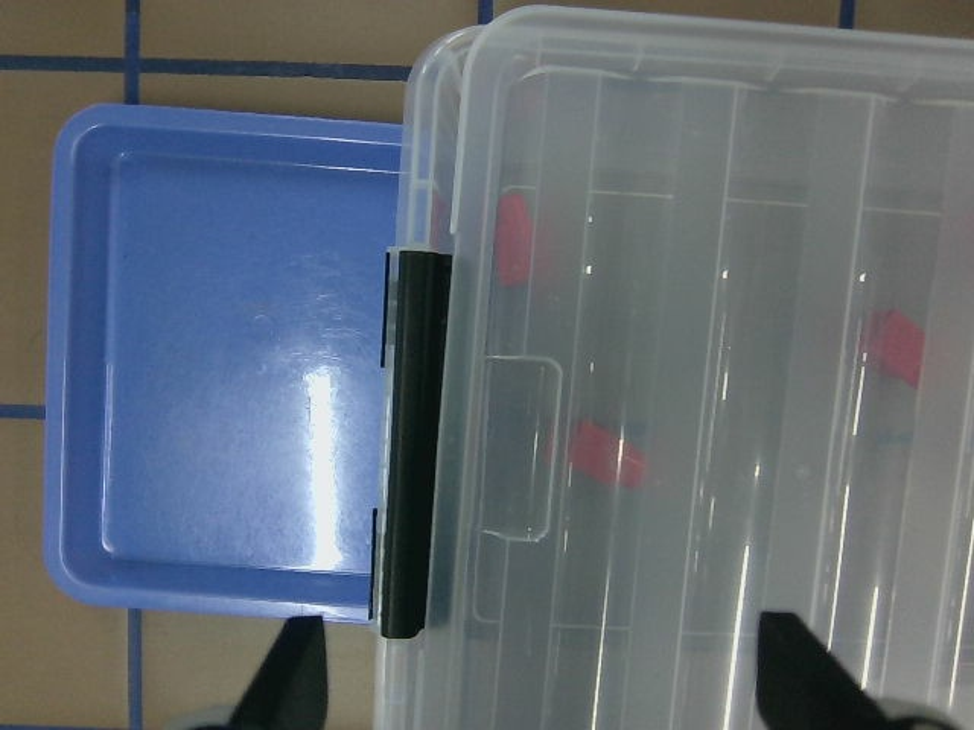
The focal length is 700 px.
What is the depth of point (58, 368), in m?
0.465
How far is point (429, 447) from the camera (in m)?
0.322
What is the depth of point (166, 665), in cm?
50.5
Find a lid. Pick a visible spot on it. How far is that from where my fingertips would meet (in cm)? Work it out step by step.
Where the fingertips would meet: pixel (545, 620), depth ≈ 16.0 cm
Lid: pixel (221, 239), depth ≈ 48.4 cm
Forward = object depth - fingertip depth = 48.4 - 16.0 = 32.4 cm
Right of the fingertips ≈ -19.9 cm
Down from the fingertips ≈ -14.4 cm
Distance = √(forward² + right² + down²) = √(32.4² + (-19.9)² + (-14.4)²) = 40.7 cm
